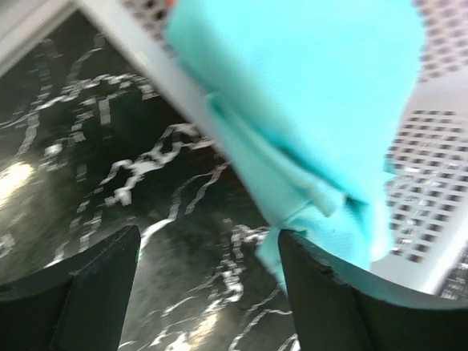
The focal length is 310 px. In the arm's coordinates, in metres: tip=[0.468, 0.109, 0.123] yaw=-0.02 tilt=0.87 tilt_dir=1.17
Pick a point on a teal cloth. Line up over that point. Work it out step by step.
Teal cloth: at (308, 80)
Spot straight below the gripper: (154, 209)
Offset right in the picture ~ 0.036 m
Offset up in the picture ~ 0.071 m
Picture right, in the arm's axes = (cos(yaw), sin(yaw)) = (cos(-0.02), sin(-0.02)) = (1.000, -0.020)
Picture up, in the arm's axes = (-sin(yaw), cos(yaw)) = (0.020, 1.000)
Move = offset right * picture right + offset up * picture up = 0.036 * (1.000, -0.020) + 0.071 * (0.020, 1.000) = (0.037, 0.070) m
Target = tip + move = (0.468, 0.109) + (0.037, 0.070) = (0.505, 0.179) m
Distance to move = sqrt(0.037**2 + 0.070**2) = 0.079 m
Lined up before moving (within 0.02 m)? 0.079 >= 0.02, so no
